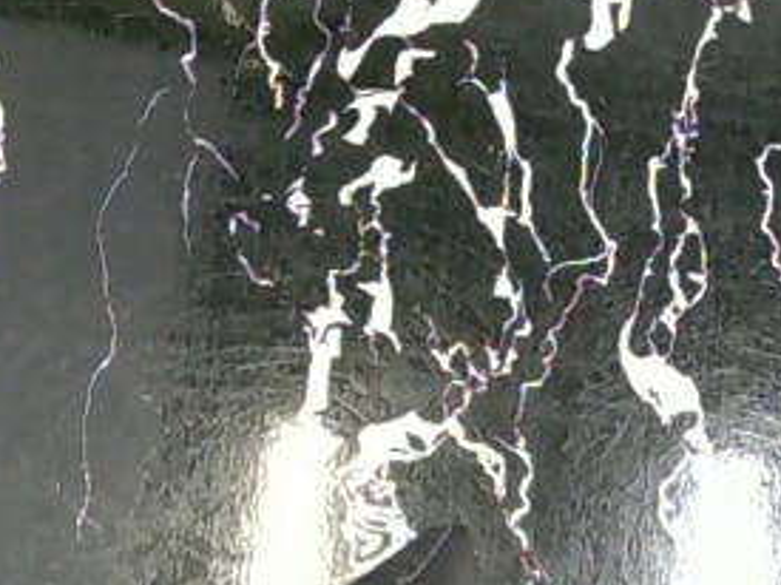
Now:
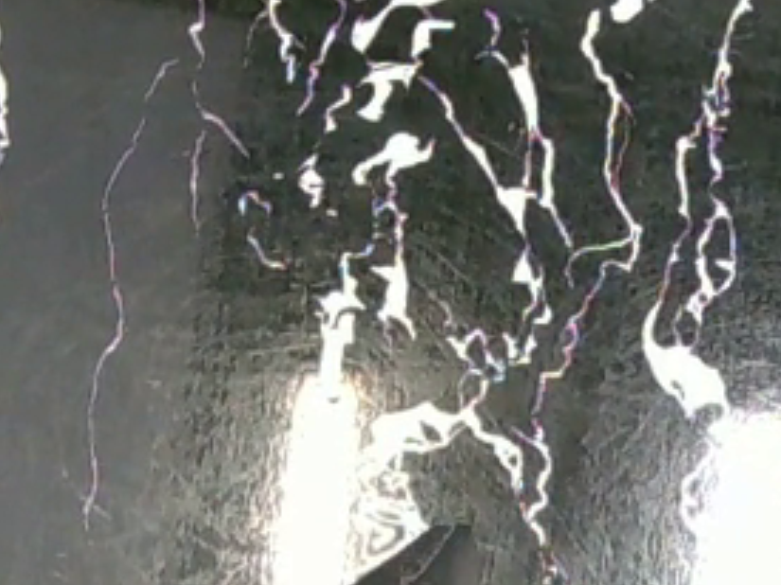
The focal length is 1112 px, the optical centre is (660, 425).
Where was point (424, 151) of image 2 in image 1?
[407, 173]
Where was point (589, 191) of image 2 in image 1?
[566, 209]
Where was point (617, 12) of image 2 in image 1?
[590, 41]
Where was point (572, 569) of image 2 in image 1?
[554, 572]
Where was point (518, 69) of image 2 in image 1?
[496, 95]
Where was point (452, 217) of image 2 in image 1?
[435, 235]
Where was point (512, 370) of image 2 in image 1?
[494, 381]
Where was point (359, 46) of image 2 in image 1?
[344, 74]
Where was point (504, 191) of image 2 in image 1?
[484, 210]
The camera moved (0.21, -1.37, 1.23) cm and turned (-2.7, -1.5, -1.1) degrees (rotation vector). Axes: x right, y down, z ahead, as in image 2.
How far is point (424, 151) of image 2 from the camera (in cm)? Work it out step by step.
In image 1: (407, 173)
Lens distortion: small
Corrected for the turn = (407, 173) rotated by (2.7, 1.5, 1.1) degrees = (440, 114)
Shift in y = 114 - 151 = -37 px
Pixels from centre = 114 - 425 = -311 px
Depth = (focal length * move down - pixels from centre * move ahead) / shift = (1112 * (-1.37) - (-311) * 1.23) / (-37) = (-1523.44 - (-382.53)) / (-37) = -1140.91 / (-37) = 30.8 cm
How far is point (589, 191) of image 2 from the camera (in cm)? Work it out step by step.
In image 1: (566, 209)
Lens distortion: small
Corrected for the turn = (566, 209) rotated by (2.7, 1.5, 1.1) degrees = (599, 153)
Shift in y = 153 - 191 = -38 px
Pixels from centre = 153 - 425 = -272 px
Depth = (focal length * move down - pixels from centre * move ahead) / shift = (1112 * (-1.37) - (-272) * 1.23) / (-38) = (-1523.44 - (-334.56)) / (-38) = -1188.88 / (-38) = 31.3 cm
